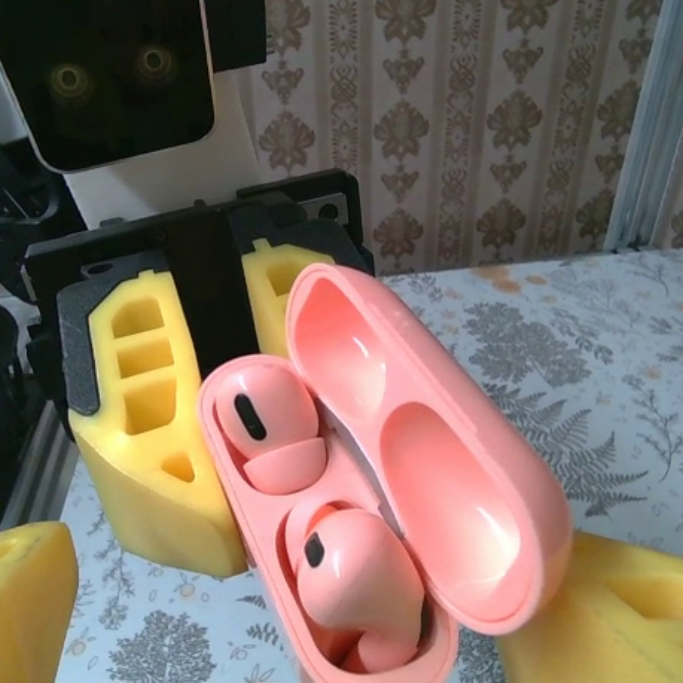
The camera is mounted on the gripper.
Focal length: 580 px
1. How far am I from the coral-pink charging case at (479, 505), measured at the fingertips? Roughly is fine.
Around 4 centimetres, I'd say.
